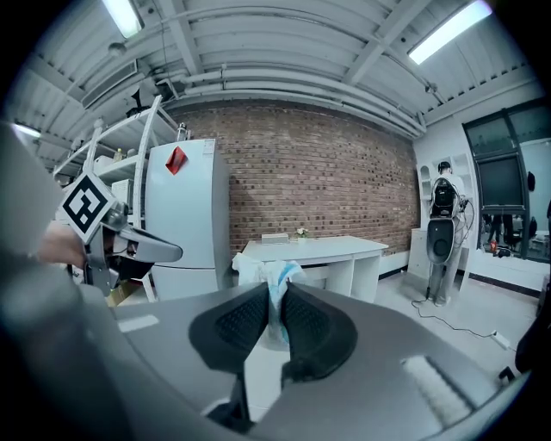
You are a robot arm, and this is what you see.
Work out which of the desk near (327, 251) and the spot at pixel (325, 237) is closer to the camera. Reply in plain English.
Going with the desk near (327, 251).
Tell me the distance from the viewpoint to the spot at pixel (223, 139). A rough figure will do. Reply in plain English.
Somewhere near 129 centimeters.
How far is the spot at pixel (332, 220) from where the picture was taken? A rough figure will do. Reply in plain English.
That's 148 centimeters.
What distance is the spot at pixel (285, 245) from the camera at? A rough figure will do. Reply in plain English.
114 centimeters from the camera.
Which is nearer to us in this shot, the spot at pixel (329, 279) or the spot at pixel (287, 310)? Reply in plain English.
The nearer one is the spot at pixel (287, 310).
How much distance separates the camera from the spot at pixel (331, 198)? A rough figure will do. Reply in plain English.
147 centimeters from the camera.
